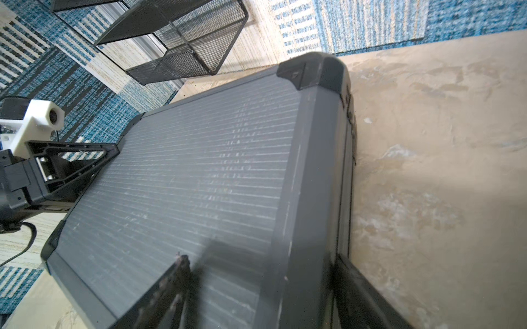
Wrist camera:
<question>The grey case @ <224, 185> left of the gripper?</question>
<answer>yes</answer>
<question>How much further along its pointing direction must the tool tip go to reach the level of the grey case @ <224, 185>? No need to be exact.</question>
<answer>Approximately 4 cm.</answer>
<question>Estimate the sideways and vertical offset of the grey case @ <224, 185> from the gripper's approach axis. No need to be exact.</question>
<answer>Left by 2 cm; up by 2 cm.</answer>
